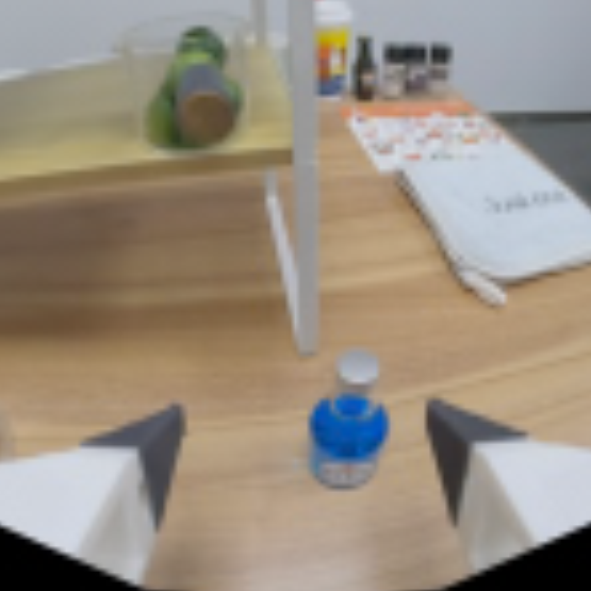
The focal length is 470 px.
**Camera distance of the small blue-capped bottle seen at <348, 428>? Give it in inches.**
8.6 in.

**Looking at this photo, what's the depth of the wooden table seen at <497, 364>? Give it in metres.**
0.308 m.

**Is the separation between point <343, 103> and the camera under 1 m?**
Yes.

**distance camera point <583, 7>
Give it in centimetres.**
184.0 cm.

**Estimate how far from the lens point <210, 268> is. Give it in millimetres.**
390 mm.

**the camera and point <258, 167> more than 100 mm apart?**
Yes.

